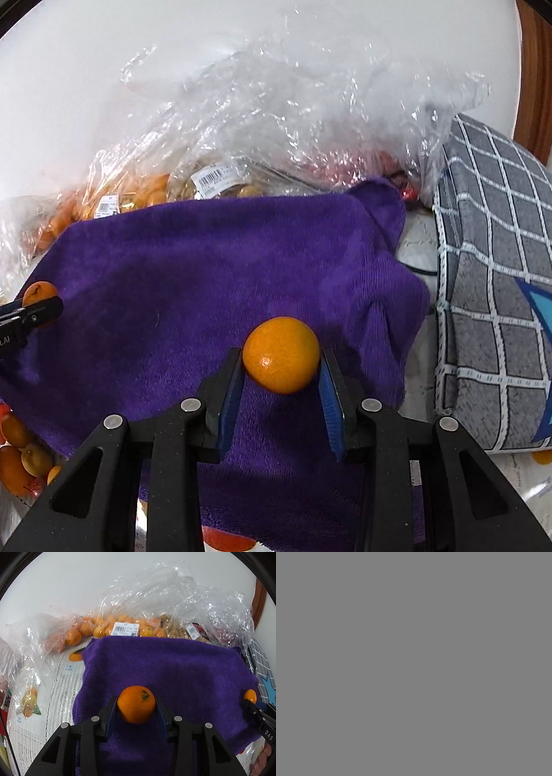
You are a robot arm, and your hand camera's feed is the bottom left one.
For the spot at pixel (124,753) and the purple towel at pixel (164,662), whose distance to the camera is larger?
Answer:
purple towel at pixel (164,662)
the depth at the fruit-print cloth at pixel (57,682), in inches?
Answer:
6.1
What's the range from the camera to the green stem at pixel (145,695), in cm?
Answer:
10.2
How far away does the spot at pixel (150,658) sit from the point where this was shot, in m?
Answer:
0.184
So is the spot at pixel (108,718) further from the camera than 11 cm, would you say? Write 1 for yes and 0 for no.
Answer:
0
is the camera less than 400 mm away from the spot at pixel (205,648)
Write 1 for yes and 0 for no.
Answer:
1
